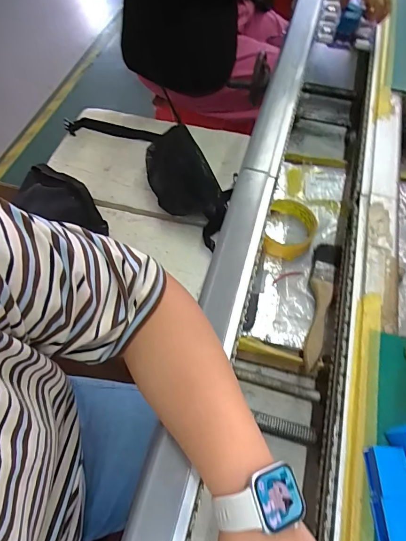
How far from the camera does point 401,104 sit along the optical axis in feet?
1.942

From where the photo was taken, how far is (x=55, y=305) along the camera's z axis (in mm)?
262

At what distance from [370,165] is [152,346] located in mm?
397

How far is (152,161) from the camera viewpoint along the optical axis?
30.26 inches

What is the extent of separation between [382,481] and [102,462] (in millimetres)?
330

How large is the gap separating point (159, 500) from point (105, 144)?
731mm

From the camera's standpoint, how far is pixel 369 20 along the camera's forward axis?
688mm

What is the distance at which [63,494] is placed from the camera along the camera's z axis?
1.165 ft

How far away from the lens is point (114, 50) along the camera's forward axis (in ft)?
5.263

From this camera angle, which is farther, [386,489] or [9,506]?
[386,489]

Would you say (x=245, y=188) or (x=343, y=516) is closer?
(x=343, y=516)

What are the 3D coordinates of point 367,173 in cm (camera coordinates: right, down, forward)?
(22.4, -13.4, 51.6)

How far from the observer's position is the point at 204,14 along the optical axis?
86.8 centimetres

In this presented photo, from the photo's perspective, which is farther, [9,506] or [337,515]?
[337,515]

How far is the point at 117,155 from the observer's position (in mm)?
819

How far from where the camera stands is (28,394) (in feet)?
0.892

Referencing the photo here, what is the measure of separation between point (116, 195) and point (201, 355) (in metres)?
0.533

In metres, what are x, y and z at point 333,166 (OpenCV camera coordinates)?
(0.217, -0.175, 0.627)

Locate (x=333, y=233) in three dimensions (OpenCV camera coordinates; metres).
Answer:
(0.198, -0.058, 0.574)

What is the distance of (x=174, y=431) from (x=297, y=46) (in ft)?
2.153

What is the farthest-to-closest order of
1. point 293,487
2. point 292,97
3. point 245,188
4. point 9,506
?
point 292,97, point 245,188, point 293,487, point 9,506

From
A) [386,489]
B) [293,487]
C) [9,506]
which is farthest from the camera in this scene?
[386,489]

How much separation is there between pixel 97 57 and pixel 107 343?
1699 millimetres
